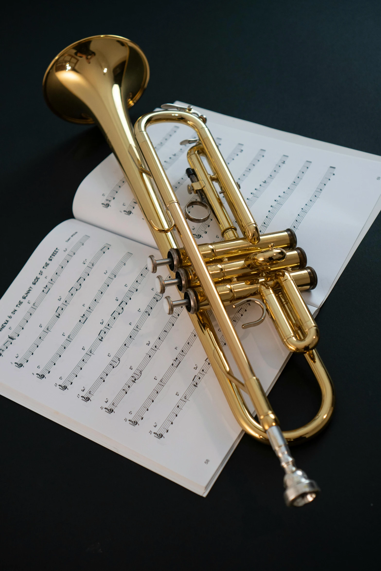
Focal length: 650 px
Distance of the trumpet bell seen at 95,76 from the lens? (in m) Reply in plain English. The trumpet bell seen at 95,76 appears at a camera distance of 0.723 metres.
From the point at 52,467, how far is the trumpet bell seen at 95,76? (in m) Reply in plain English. Between the point at 52,467 and the trumpet bell seen at 95,76, the distance is 0.423 metres.
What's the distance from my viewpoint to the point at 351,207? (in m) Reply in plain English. The camera sees the point at 351,207 at a depth of 0.691 metres.
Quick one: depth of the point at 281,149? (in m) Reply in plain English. Looking through the camera, the point at 281,149 is about 0.759 metres away.
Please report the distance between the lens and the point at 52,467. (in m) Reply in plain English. The camera is separated from the point at 52,467 by 0.576 metres.
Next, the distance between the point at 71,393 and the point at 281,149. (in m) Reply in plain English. The direct distance between the point at 71,393 and the point at 281,149 works out to 0.374 metres.
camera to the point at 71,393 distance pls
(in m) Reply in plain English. The point at 71,393 appears at a camera distance of 0.603 metres.
